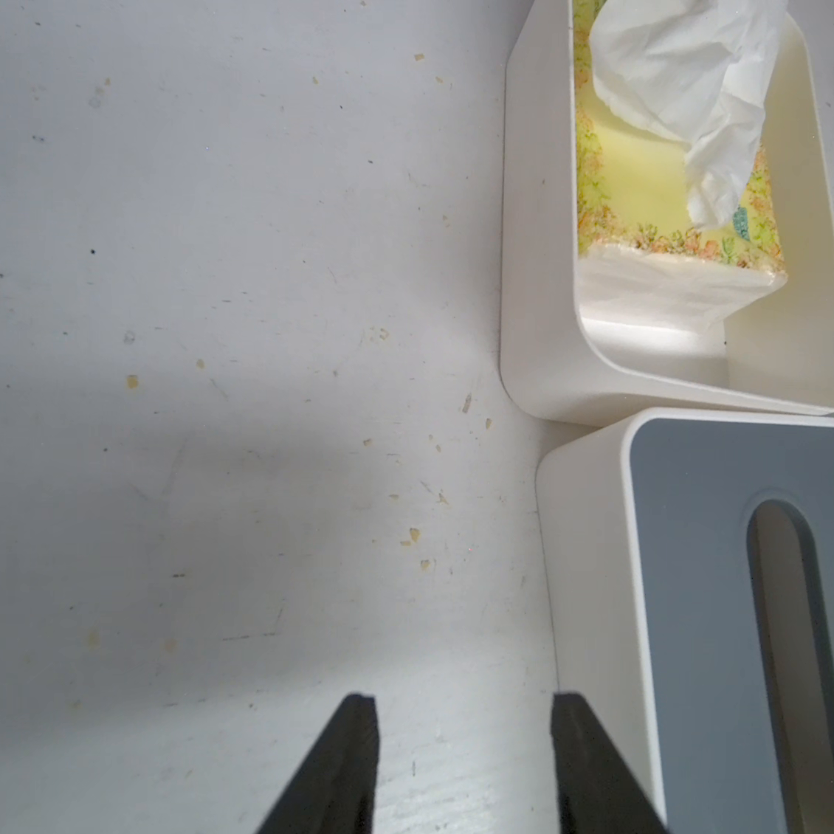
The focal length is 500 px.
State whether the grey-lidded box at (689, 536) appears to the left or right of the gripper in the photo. Right.
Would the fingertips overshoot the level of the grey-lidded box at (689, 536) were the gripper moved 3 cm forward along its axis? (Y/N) N.
